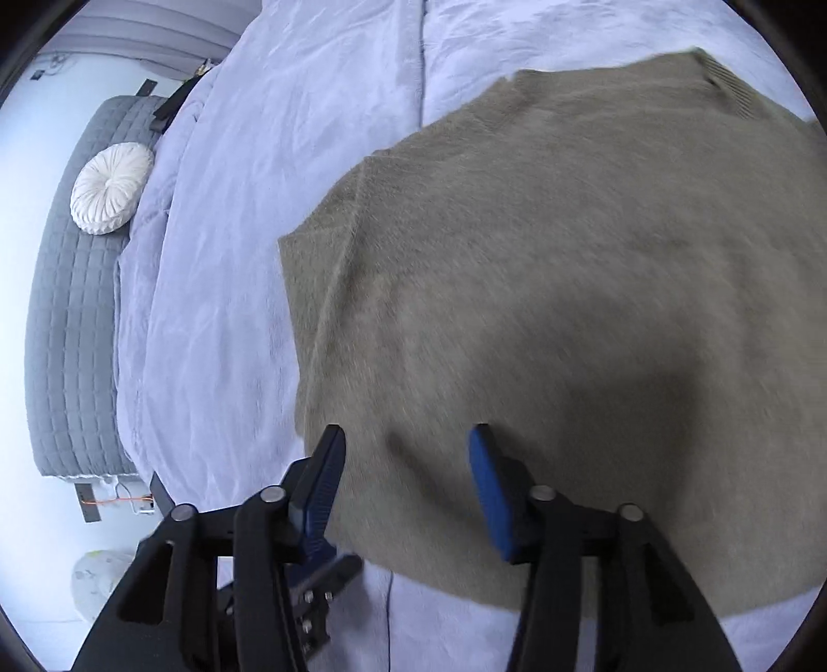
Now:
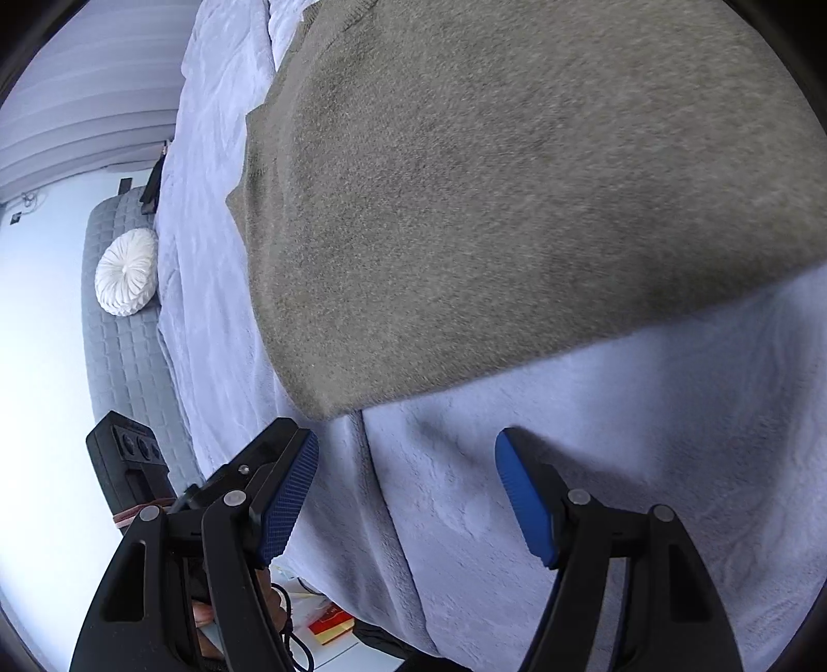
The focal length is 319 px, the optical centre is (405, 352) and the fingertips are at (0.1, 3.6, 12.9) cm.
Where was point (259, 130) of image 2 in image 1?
[382, 198]
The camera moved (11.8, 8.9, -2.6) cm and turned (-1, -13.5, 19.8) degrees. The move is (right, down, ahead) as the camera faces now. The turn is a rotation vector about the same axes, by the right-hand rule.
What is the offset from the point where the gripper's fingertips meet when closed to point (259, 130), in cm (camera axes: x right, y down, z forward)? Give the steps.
In image 1: (382, 198)
Lens distortion: too large to triangulate
Depth: about 17.9 cm
Right of the camera: about -11.1 cm
Down from the camera: about -16.9 cm
Offset = (right, down, depth) - fingertips = (-11.1, -16.9, 17.9) - (0.1, 3.6, 12.9) = (-11.2, -20.5, 5.0) cm
Between the fingers? no
